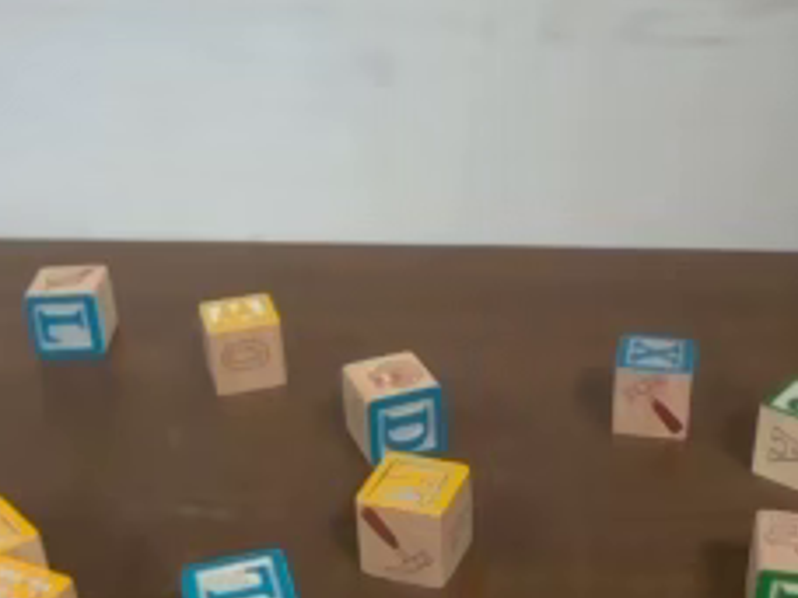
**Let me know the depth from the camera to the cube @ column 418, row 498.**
Measured from the camera, the cube @ column 418, row 498 is 36.6 cm away.

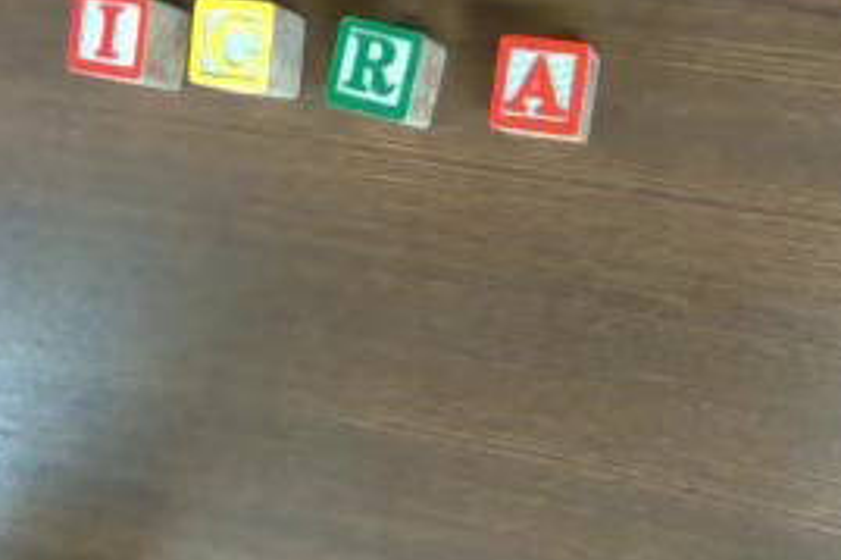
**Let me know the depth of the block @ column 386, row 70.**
Measured from the camera, the block @ column 386, row 70 is 34.5 cm away.

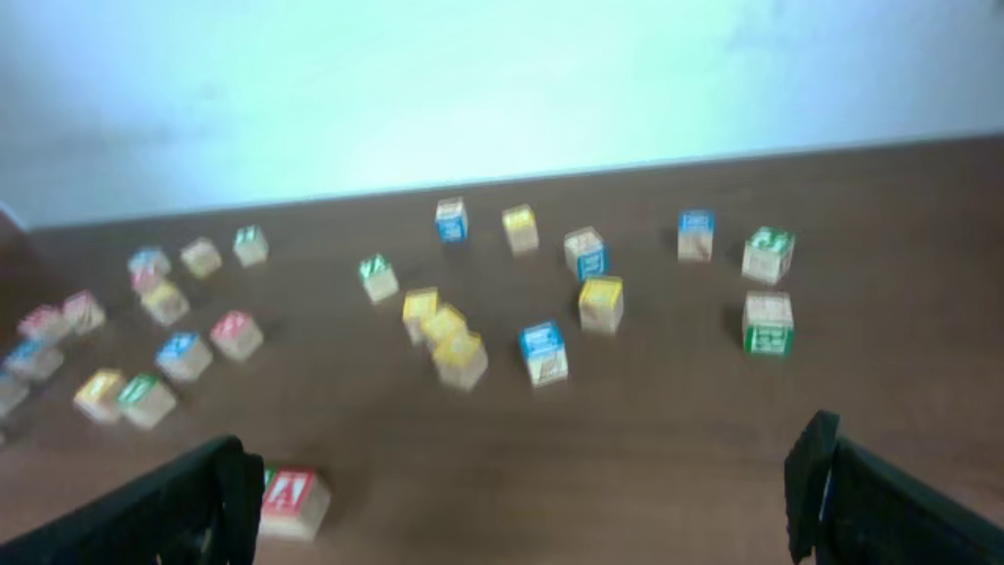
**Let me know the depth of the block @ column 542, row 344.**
Measured from the camera, the block @ column 542, row 344 is 39.3 cm away.

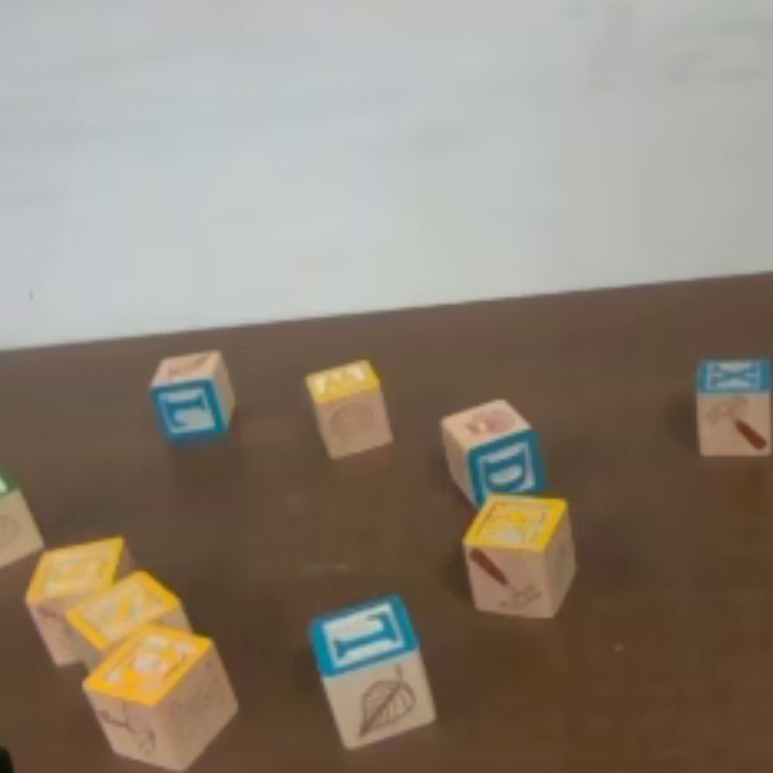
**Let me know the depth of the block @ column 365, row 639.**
Measured from the camera, the block @ column 365, row 639 is 33.0 cm away.

